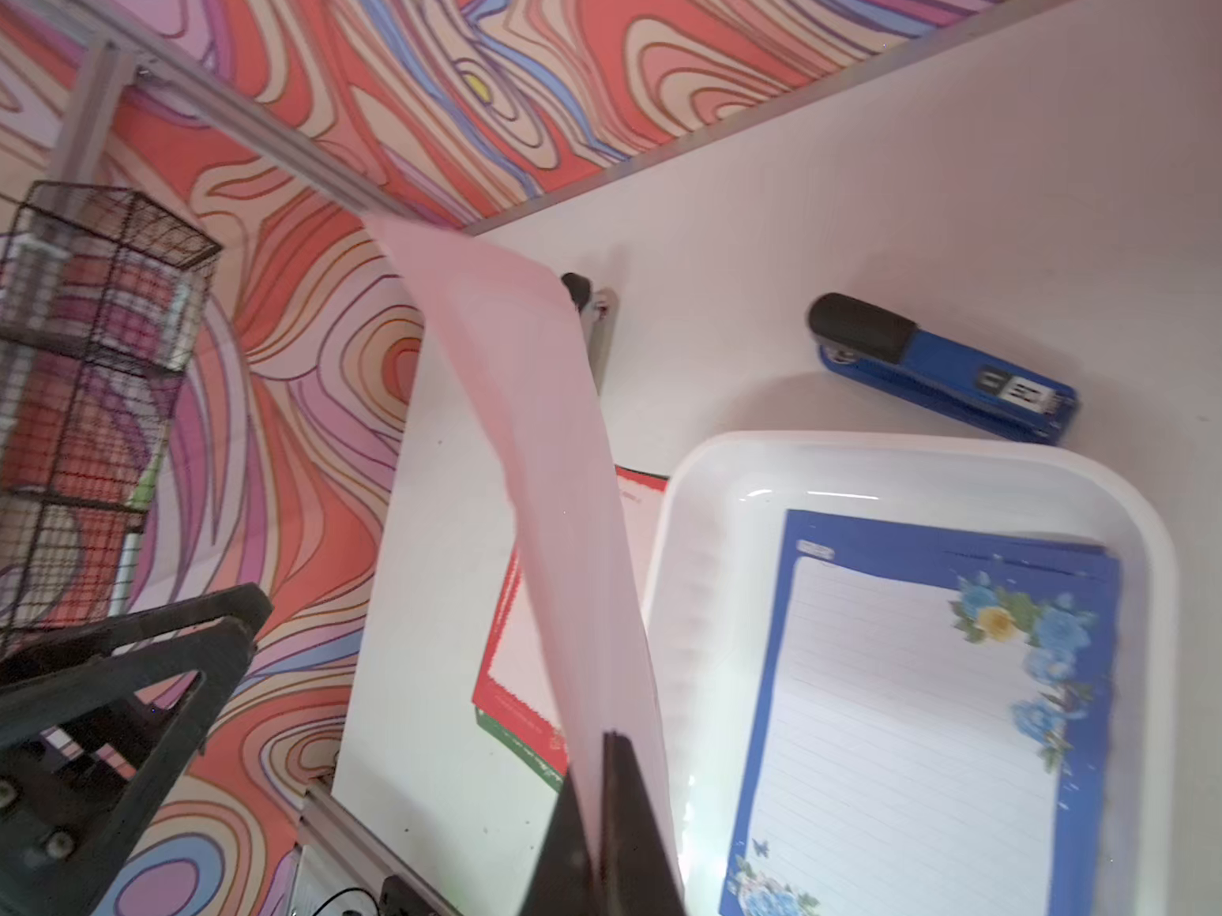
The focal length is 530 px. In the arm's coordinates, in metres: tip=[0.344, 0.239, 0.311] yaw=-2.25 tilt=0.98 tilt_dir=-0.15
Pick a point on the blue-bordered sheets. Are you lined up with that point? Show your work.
Blue-bordered sheets: at (923, 712)
Going straight down, the gripper lands at: (908, 696)
Offset right in the picture ≈ 0.008 m
Offset up in the picture ≈ -0.008 m
Picture right, in the arm's axes = (cos(yaw), sin(yaw)) = (cos(-2.25), sin(-2.25)) = (-0.628, -0.778)
Picture up, in the arm's axes = (-sin(yaw), cos(yaw)) = (0.778, -0.628)
Move = offset right × picture right + offset up × picture up = 0.008 × (-0.628, -0.778) + (-0.008) × (0.778, -0.628) = (-0.011, -0.001) m
Target = tip + move = (0.344, 0.239) + (-0.011, -0.001) = (0.333, 0.238) m
Distance to move = √((-0.011)² + (-0.001)²) = 0.011 m
Lined up (within 0.02 m)? 0.011 < 0.02, so yes
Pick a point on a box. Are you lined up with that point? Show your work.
Box: at (1144, 566)
Going straight down, the gripper lands at: (908, 696)
Offset right in the picture ≈ 0.111 m
Offset up in the picture ≈ 0.056 m
Picture right, in the arm's axes = (cos(yaw), sin(yaw)) = (cos(-2.25), sin(-2.25)) = (-0.628, -0.778)
Picture up, in the arm's axes = (-sin(yaw), cos(yaw)) = (0.778, -0.628)
Move = offset right × picture right + offset up × picture up = 0.111 × (-0.628, -0.778) + 0.056 × (0.778, -0.628) = (-0.026, -0.122) m
Target = tip + move = (0.344, 0.239) + (-0.026, -0.122) = (0.318, 0.117) m
Distance to move = √((-0.026)² + (-0.122)²) = 0.125 m
Lined up (within 0.02 m)? 0.125 ≥ 0.02, so no
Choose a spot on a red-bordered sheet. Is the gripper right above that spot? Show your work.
Red-bordered sheet: at (525, 663)
Going straight down, the gripper lands at: (908, 696)
Offset right in the picture ≈ -0.331 m
Offset up in the picture ≈ 0.015 m
Picture right, in the arm's axes = (cos(yaw), sin(yaw)) = (cos(-2.25), sin(-2.25)) = (-0.628, -0.778)
Picture up, in the arm's axes = (-sin(yaw), cos(yaw)) = (0.778, -0.628)
Move = offset right × picture right + offset up × picture up = -0.331 × (-0.628, -0.778) + 0.015 × (0.778, -0.628) = (0.220, 0.248) m
Target = tip + move = (0.344, 0.239) + (0.220, 0.248) = (0.564, 0.487) m
Distance to move = √(0.220² + 0.248²) = 0.332 m
Lined up (within 0.02 m)? 0.332 ≥ 0.02, so no
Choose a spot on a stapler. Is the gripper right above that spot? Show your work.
Stapler: at (939, 369)
Going straight down, the gripper lands at: (908, 696)
Offset right in the picture ≈ 0.051 m
Offset up in the picture ≈ 0.172 m
Picture right, in the arm's axes = (cos(yaw), sin(yaw)) = (cos(-2.25), sin(-2.25)) = (-0.628, -0.778)
Picture up, in the arm's axes = (-sin(yaw), cos(yaw)) = (0.778, -0.628)
Move = offset right × picture right + offset up × picture up = 0.051 × (-0.628, -0.778) + 0.172 × (0.778, -0.628) = (0.102, -0.148) m
Target = tip + move = (0.344, 0.239) + (0.102, -0.148) = (0.446, 0.091) m
Distance to move = √(0.102² + (-0.148)²) = 0.180 m
Lined up (within 0.02 m)? 0.180 ≥ 0.02, so no
